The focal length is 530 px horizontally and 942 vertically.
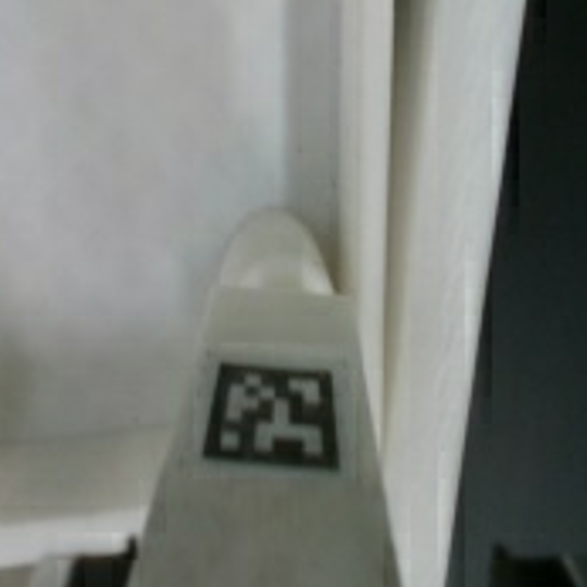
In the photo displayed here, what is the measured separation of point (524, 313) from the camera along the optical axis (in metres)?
0.17

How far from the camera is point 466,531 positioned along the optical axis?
0.18m

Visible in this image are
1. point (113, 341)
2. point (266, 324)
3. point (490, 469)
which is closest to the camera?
point (266, 324)

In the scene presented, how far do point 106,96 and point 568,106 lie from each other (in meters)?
0.13

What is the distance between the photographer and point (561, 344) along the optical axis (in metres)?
0.18

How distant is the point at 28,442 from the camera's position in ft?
0.50

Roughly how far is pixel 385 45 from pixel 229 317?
0.193 ft

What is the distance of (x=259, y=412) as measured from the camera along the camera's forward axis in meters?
0.08

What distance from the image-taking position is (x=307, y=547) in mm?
71

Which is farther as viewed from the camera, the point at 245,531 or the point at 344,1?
the point at 344,1

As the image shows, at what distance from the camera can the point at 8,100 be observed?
5.42 inches

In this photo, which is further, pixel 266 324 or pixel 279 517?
pixel 266 324

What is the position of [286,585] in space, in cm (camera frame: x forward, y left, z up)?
(6.8, 0.1, -2.1)

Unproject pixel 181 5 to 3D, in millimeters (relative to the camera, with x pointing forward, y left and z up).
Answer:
(140, 29, 42)

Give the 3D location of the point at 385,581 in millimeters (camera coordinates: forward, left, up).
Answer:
(69, -12, -21)

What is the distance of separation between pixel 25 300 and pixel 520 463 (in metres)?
0.16

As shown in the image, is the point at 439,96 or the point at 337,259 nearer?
the point at 439,96

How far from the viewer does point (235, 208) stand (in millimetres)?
151

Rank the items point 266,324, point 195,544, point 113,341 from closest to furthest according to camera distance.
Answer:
1. point 195,544
2. point 266,324
3. point 113,341

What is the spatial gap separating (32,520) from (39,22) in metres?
0.07

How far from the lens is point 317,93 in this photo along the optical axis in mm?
149

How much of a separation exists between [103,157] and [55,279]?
2.4 centimetres
